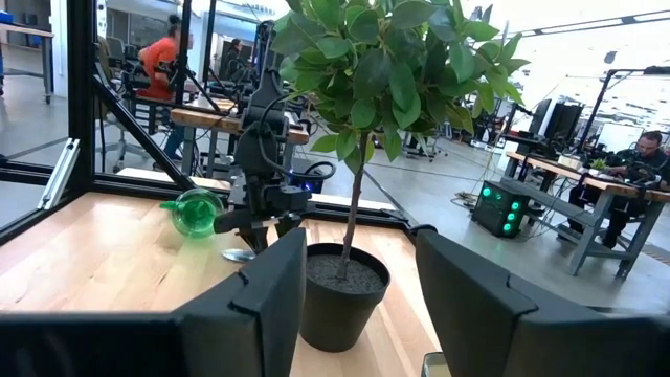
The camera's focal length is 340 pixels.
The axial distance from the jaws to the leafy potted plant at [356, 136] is 0.198 meters.
